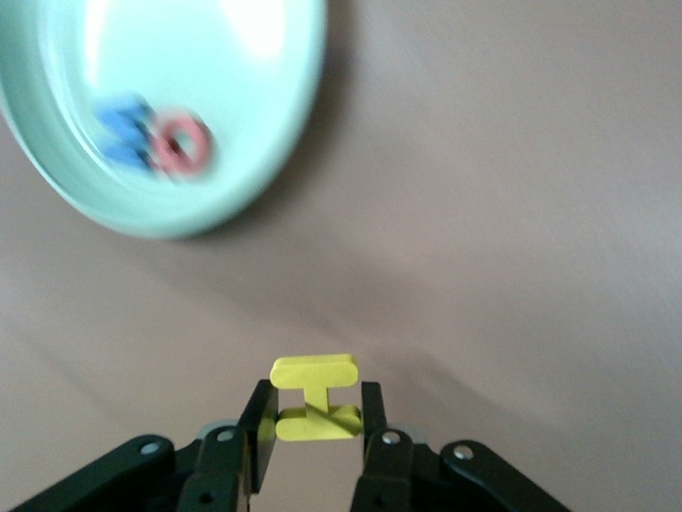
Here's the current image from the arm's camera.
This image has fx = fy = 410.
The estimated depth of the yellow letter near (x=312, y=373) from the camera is 140 millimeters.
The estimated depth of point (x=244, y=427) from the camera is 124 millimeters.
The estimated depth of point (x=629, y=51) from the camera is 160 millimeters.
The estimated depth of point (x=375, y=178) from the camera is 199 millimeters.
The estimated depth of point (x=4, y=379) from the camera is 323 millimeters.
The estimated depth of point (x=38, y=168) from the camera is 232 millimeters.
